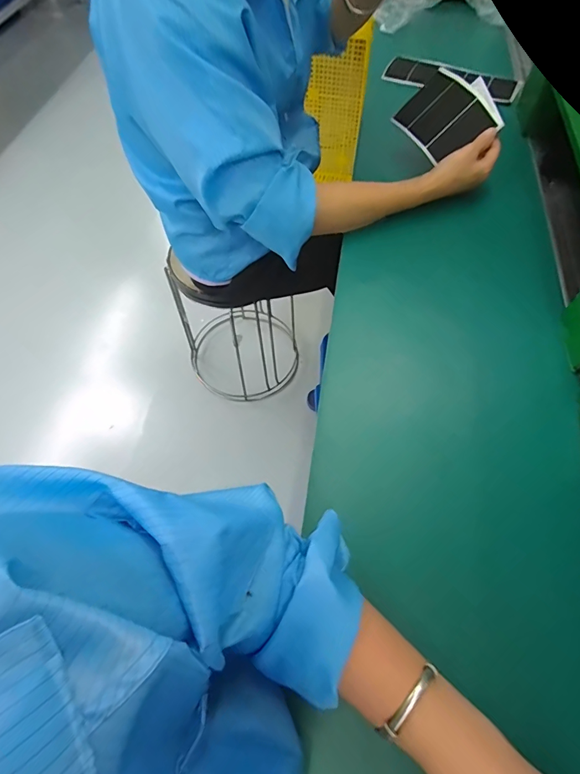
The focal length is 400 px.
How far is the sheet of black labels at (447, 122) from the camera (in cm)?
62.3
